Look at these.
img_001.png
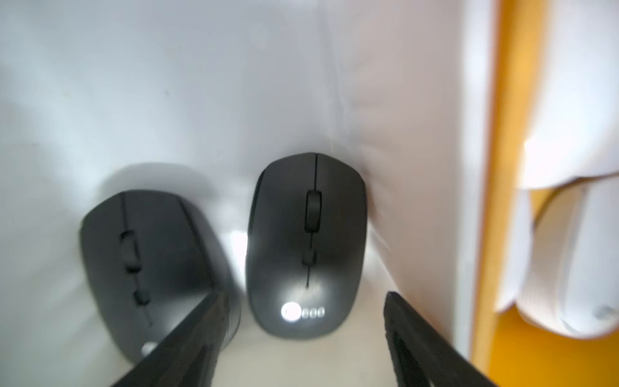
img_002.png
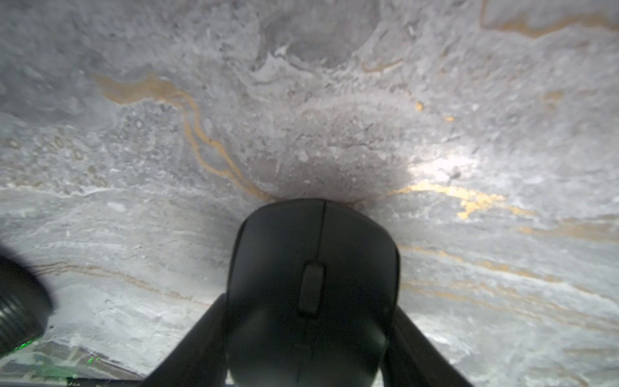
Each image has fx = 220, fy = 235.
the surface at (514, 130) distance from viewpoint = 6.2cm
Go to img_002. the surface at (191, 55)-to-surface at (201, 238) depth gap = 2.9cm
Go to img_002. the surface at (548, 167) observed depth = 6.6cm
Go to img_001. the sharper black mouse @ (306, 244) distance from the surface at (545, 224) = 14.6cm
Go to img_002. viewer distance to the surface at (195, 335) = 7.0cm
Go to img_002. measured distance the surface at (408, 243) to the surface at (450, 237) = 1.4cm
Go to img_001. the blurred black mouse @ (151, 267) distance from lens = 10.2cm
